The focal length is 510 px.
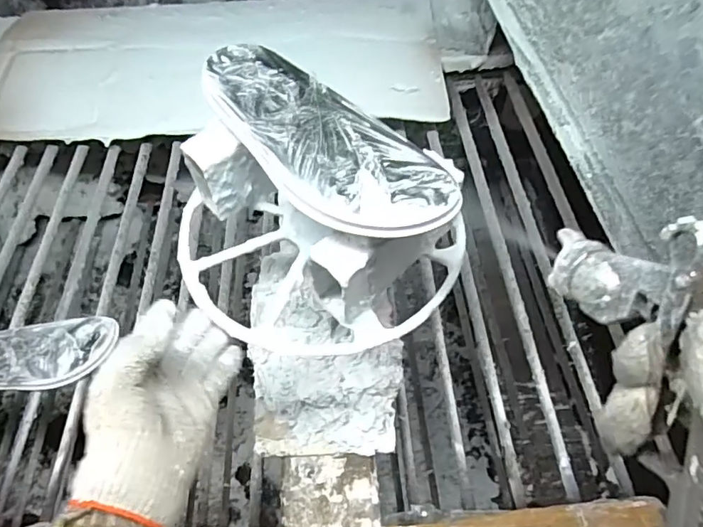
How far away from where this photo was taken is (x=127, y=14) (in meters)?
1.217

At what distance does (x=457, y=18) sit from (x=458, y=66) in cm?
13.8

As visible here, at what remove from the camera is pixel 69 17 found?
3.913ft

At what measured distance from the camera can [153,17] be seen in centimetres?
119.5

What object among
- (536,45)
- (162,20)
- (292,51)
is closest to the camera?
(536,45)

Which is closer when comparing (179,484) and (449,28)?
(179,484)

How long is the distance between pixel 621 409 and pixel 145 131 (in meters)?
1.020

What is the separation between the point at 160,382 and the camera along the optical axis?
1.322 ft

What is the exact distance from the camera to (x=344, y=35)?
3.643ft

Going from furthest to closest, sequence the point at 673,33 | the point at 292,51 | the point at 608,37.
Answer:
the point at 292,51 > the point at 608,37 > the point at 673,33

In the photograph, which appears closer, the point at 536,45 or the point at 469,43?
the point at 536,45

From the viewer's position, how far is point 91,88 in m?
1.066

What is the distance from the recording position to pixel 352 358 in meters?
0.632

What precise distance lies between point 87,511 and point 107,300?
1.818ft

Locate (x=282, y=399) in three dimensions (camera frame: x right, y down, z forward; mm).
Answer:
(-84, 160, 612)

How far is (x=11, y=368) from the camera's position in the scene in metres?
0.729

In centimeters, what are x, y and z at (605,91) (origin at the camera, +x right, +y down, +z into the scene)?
(33.3, -22.8, 68.5)

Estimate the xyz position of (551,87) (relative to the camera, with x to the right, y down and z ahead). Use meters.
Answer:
(0.314, -0.281, 0.821)

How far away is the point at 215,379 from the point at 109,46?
979 mm

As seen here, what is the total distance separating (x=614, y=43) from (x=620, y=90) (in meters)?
0.063

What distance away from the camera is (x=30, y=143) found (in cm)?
101.6

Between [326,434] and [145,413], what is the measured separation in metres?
0.298

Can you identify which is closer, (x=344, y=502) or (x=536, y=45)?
(x=344, y=502)
